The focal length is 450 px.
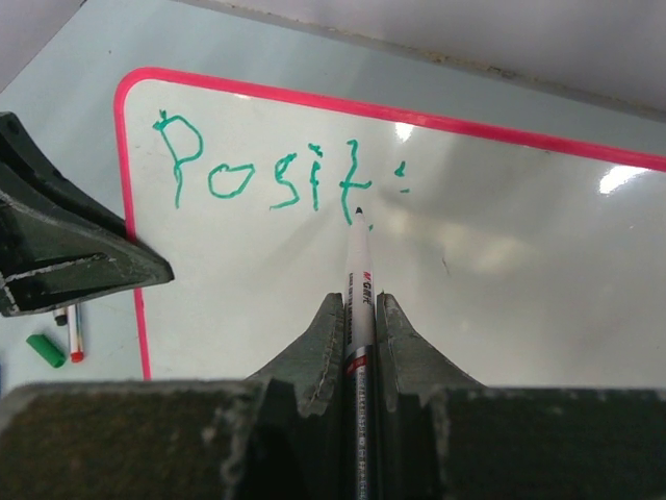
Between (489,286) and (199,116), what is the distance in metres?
0.167

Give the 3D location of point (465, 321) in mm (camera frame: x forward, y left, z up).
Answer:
(221, -67, -36)

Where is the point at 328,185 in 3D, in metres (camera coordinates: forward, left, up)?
(0.219, 0.002, 0.031)

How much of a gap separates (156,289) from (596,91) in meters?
0.494

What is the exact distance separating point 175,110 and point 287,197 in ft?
0.237

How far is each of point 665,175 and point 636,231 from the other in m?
0.025

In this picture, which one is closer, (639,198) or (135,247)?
(639,198)

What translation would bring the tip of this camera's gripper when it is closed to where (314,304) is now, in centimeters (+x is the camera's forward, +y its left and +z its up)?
(9.9, 2.0, -1.2)

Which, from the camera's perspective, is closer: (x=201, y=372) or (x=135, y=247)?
(x=135, y=247)

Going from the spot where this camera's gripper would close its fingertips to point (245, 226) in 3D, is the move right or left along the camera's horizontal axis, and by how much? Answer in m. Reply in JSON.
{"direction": "left", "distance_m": 0.057}

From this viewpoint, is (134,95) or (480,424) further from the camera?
(134,95)

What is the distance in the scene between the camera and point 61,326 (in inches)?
17.64

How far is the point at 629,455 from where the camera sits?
0.030 meters

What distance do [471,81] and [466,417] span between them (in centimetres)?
53.9

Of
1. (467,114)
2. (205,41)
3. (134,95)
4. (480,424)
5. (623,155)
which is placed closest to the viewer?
(480,424)

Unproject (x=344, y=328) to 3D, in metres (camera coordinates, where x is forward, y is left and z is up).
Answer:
(0.108, -0.003, -0.019)

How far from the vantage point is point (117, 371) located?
1.381 feet

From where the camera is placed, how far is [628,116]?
0.459 meters

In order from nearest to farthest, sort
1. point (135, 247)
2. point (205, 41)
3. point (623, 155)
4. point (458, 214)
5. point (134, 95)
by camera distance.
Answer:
1. point (623, 155)
2. point (458, 214)
3. point (134, 95)
4. point (135, 247)
5. point (205, 41)

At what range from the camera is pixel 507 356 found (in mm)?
221

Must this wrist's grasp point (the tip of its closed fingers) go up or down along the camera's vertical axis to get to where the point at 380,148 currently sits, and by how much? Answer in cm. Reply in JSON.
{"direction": "up", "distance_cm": 6.4}

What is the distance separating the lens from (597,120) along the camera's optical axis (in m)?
0.461

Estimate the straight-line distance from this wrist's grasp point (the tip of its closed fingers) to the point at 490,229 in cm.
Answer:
8.5

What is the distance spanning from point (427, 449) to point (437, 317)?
19.8 centimetres

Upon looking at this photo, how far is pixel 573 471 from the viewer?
0.030 meters

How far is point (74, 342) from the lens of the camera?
43.3cm

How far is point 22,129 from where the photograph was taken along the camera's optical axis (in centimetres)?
27.0
